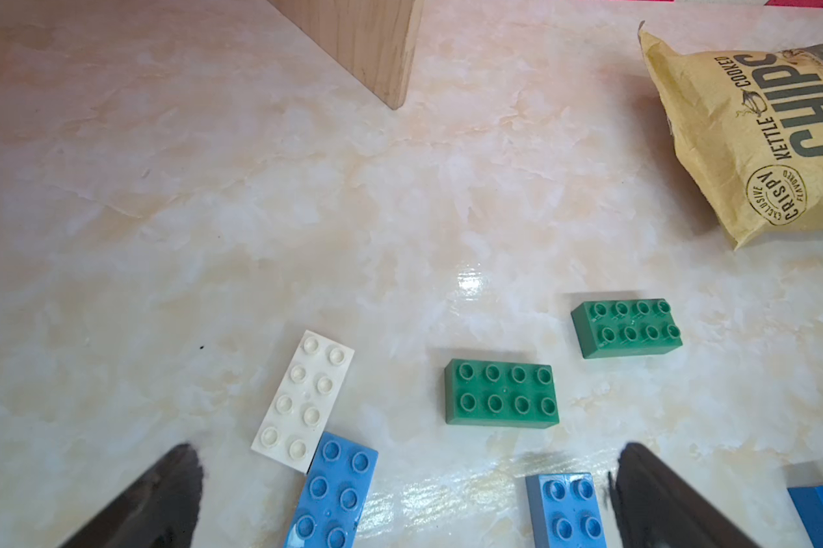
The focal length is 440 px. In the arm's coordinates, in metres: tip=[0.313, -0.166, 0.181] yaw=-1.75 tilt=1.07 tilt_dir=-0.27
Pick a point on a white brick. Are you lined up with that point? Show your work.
White brick: at (304, 402)
Spot straight below the gripper: (363, 500)
Gap right in the picture ≈ -0.034 m
Gap up in the picture ≈ 0.043 m
Picture right, in the arm's axes = (cos(yaw), sin(yaw)) = (cos(-1.75), sin(-1.75)) = (-0.178, -0.984)
Picture up, in the arm's axes = (-sin(yaw), cos(yaw)) = (0.984, -0.178)
Move = gap right · picture right + gap up · picture up = -0.034 · (-0.178, -0.984) + 0.043 · (0.984, -0.178) = (0.048, 0.026) m
New position = tip + move = (0.313, -0.166) + (0.048, 0.026) = (0.361, -0.140) m
Distance to move = √(0.048² + 0.026²) = 0.055 m
Lined up (within 0.02 m)? 0.055 ≥ 0.02, so no
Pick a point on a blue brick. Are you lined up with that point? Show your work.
Blue brick: at (325, 519)
Spot straight below the gripper: (363, 500)
Gap right in the picture ≈ -0.018 m
Gap up in the picture ≈ -0.007 m
Picture right, in the arm's axes = (cos(yaw), sin(yaw)) = (cos(-1.75), sin(-1.75)) = (-0.178, -0.984)
Picture up, in the arm's axes = (-sin(yaw), cos(yaw)) = (0.984, -0.178)
Move = gap right · picture right + gap up · picture up = -0.018 · (-0.178, -0.984) + (-0.007) · (0.984, -0.178) = (-0.004, 0.019) m
New position = tip + move = (0.313, -0.166) + (-0.004, 0.019) = (0.309, -0.147) m
Distance to move = √((-0.004)² + 0.019²) = 0.019 m
Lined up (within 0.02 m)? 0.019 < 0.02, so yes
